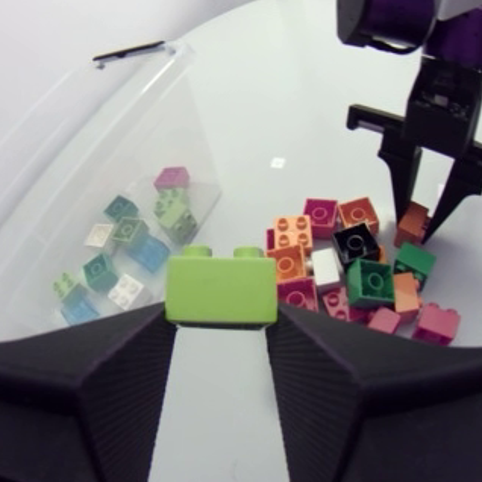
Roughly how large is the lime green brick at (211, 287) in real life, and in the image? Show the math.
Actual size ≈ 3.0 cm
Edge pixels: (166, 286), (276, 289)
Apparent size = √((276 - 166)² + (289 - 286)²) = 110 px
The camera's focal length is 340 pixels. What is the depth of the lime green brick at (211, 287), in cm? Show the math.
Distance = focal length × actual size / apparent size = 340 × 3.0 / 110 = 9.3 cm
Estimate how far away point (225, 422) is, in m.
0.24
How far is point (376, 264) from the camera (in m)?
0.24
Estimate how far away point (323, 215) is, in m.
0.31
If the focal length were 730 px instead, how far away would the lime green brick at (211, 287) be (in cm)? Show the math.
Distance = focal length × actual size / apparent size = 730 × 3.0 / 110 = 19.9 cm
